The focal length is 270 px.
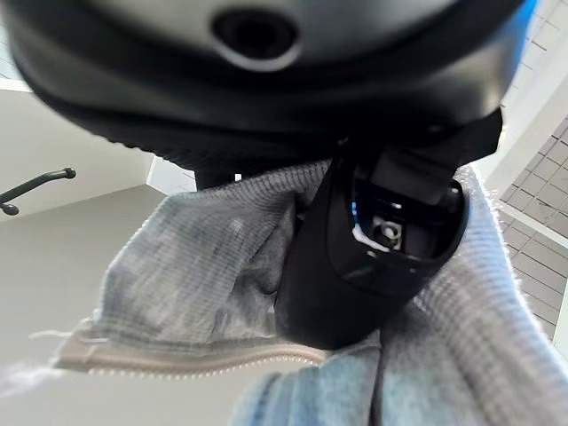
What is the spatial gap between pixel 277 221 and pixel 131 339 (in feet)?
0.221

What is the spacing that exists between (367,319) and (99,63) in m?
0.092

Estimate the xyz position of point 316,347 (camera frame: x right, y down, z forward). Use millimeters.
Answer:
(8, 48, 105)

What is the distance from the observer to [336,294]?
82 millimetres

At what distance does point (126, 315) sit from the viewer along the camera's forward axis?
0.096m

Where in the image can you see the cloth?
(185, 266)

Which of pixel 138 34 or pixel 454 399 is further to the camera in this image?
pixel 454 399

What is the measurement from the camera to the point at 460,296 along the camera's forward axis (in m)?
0.079

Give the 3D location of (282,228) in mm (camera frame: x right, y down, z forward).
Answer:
(-5, 2, 100)

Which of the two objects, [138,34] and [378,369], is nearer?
[138,34]

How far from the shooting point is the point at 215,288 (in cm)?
10.2

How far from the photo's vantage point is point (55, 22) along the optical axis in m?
0.041

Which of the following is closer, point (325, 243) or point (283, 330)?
point (325, 243)

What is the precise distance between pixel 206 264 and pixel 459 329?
8.6 cm

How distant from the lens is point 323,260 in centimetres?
7.9

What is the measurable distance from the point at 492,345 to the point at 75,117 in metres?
0.121

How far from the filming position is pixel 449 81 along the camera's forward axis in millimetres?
56

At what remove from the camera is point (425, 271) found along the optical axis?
0.069 metres
